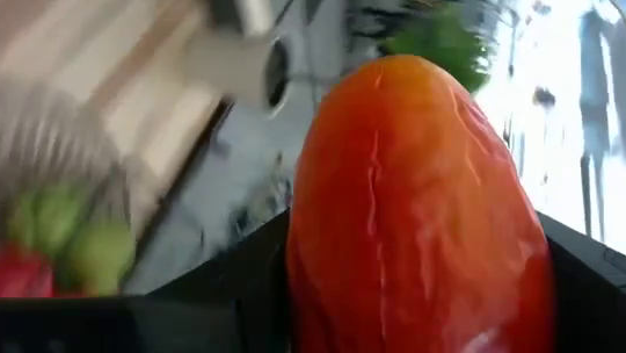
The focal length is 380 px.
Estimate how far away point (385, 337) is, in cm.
6.4
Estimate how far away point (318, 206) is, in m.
0.077
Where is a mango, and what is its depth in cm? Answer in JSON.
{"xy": [419, 223], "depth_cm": 7.0}
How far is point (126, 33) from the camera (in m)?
0.479
